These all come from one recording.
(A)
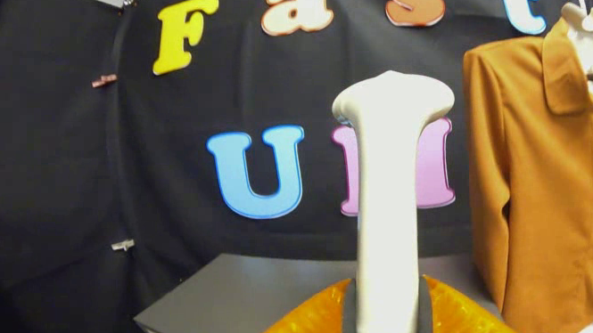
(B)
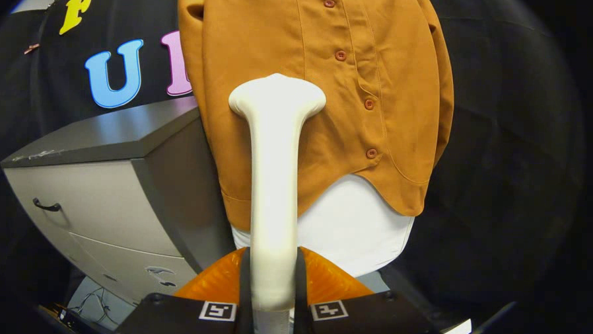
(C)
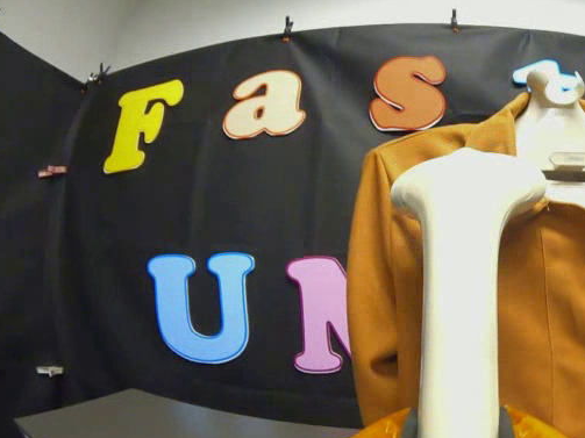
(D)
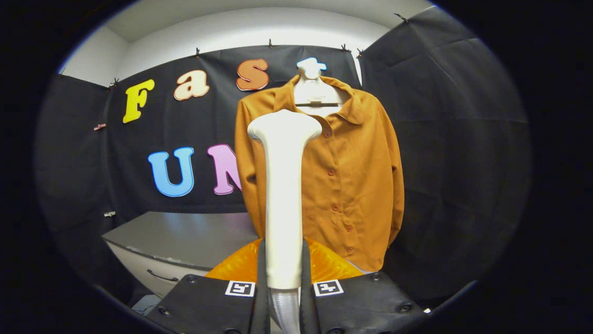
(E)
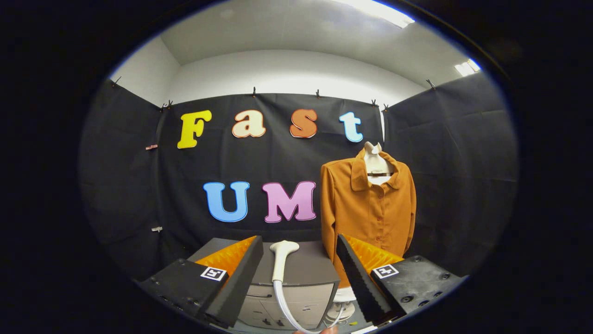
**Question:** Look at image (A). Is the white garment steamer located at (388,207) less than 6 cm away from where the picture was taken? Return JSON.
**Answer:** {"estimate": false}

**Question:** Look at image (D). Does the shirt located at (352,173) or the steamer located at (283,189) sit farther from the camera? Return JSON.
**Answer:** {"estimate": "shirt"}

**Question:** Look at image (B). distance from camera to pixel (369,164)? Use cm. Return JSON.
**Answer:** {"estimate_cm": 31.5}

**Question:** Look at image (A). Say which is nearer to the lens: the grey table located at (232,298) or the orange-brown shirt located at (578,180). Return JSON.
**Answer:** {"estimate": "orange-brown shirt"}

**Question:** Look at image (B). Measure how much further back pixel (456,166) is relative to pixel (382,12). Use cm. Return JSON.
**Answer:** {"estimate_cm": 36.9}

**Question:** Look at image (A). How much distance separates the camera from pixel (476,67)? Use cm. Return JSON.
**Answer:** {"estimate_cm": 31.1}

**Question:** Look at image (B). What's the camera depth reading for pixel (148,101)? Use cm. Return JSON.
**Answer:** {"estimate_cm": 69.2}

